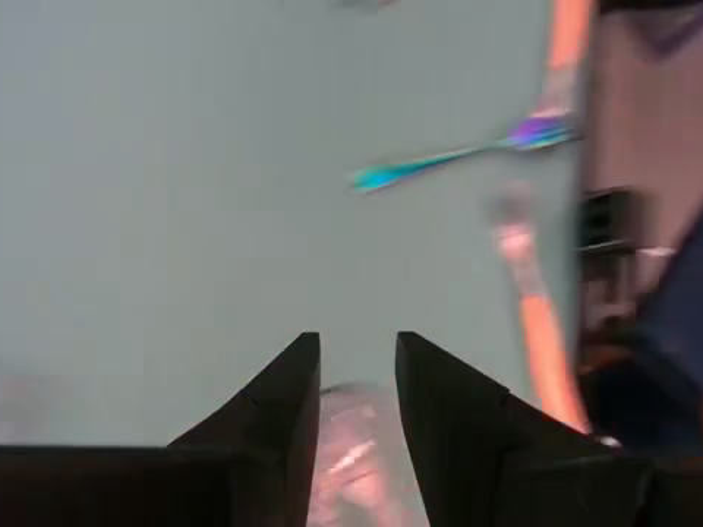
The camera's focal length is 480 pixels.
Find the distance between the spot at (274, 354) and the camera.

I'd say 32.9cm.

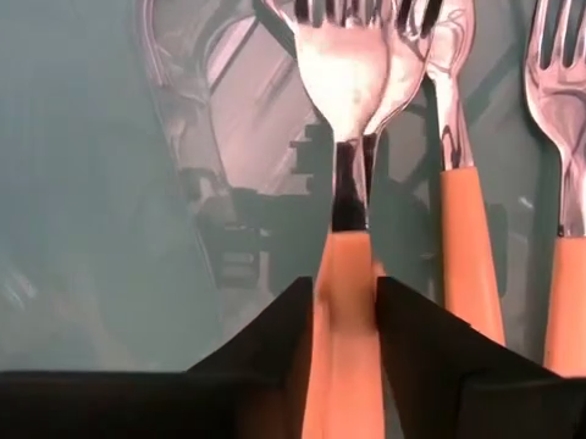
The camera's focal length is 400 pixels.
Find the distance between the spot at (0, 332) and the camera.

I'd say 15.5cm.

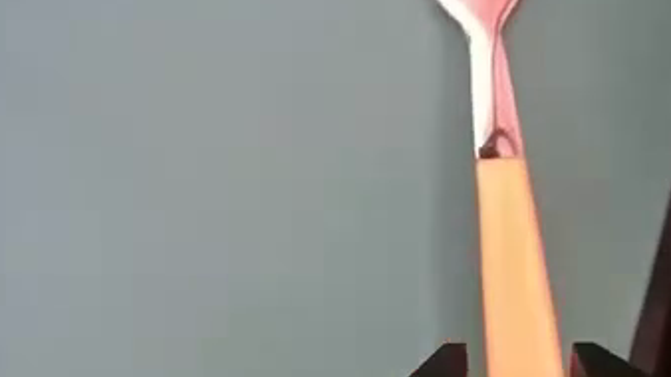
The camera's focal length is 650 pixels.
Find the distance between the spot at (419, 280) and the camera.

I'd say 14.1cm.

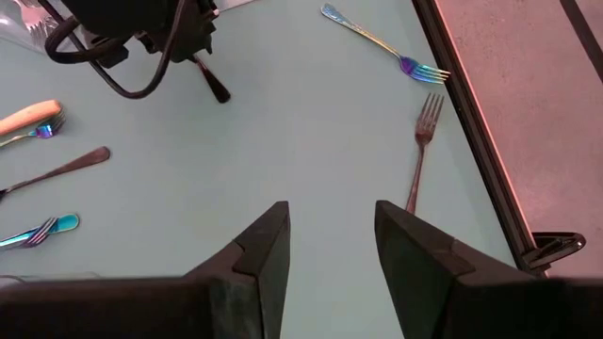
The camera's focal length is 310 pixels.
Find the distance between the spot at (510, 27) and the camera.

I'd say 139.4cm.

